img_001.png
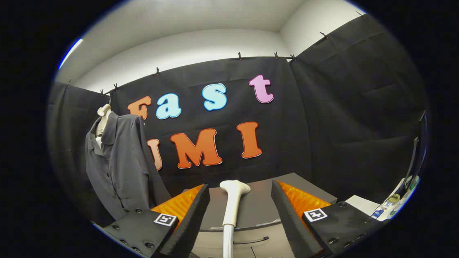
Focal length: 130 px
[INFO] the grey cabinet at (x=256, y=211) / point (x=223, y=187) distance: 17 centimeters.
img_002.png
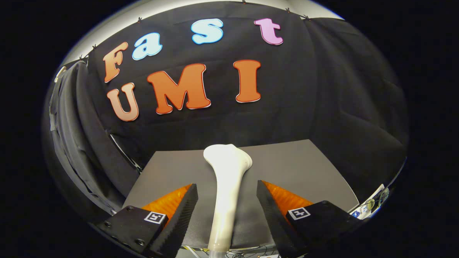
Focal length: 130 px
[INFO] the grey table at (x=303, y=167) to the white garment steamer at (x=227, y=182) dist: 21 centimeters.
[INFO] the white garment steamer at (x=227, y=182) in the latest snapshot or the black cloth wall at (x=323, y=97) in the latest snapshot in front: The white garment steamer.
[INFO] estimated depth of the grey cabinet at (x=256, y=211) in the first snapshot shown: 32 centimeters.
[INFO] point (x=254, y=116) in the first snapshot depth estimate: 109 centimeters.
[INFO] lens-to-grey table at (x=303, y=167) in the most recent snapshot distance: 28 centimeters.
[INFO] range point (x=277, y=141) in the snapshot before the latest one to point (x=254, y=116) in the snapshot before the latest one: 33 centimeters.
